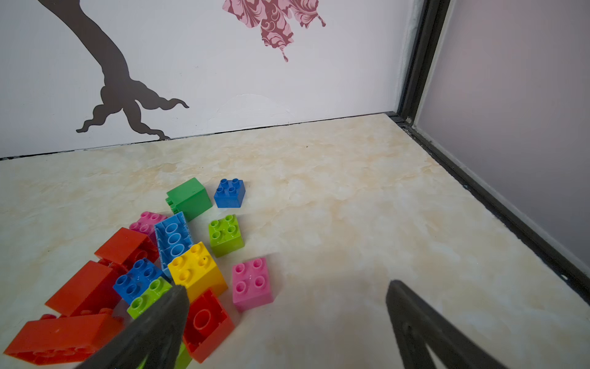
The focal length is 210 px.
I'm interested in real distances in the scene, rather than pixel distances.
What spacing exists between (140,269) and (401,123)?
51.6 cm

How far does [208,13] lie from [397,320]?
484 millimetres

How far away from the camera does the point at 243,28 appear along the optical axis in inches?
15.55

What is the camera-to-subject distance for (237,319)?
0.587 feet

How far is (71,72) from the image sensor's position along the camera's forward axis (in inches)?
15.94

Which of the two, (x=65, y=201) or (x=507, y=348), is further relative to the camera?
(x=65, y=201)

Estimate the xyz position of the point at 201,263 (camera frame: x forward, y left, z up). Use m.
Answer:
(0.180, 0.075, -0.070)

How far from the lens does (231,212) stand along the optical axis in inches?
10.71

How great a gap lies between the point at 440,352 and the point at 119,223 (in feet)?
1.12

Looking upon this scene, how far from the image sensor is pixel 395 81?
47.0cm

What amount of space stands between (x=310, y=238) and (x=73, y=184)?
1.349 feet

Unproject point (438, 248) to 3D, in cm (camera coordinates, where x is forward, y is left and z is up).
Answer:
(21.0, -15.3, -6.8)

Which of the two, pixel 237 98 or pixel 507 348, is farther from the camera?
pixel 237 98

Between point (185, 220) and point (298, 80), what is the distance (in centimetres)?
35.1

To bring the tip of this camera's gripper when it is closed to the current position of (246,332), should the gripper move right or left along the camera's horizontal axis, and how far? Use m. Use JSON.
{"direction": "left", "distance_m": 0.035}

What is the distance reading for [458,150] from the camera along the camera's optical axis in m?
0.37

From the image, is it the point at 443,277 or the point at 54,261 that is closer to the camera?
the point at 443,277

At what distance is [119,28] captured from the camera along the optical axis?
37.7 cm

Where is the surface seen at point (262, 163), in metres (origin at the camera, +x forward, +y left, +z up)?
(0.350, 0.042, 0.022)

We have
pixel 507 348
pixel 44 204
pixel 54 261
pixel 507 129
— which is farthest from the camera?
pixel 44 204

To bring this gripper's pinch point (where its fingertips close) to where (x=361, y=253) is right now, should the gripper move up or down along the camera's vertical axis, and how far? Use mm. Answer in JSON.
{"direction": "down", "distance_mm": 23}

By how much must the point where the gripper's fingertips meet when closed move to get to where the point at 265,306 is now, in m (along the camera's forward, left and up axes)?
(0.090, 0.020, -0.057)

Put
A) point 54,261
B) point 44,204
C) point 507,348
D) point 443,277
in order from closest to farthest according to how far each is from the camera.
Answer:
point 507,348
point 443,277
point 54,261
point 44,204

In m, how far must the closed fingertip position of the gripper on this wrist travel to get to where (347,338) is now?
0.11

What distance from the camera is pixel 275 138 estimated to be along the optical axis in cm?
41.1

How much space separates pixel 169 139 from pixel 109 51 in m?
0.18

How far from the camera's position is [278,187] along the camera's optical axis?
0.990ft
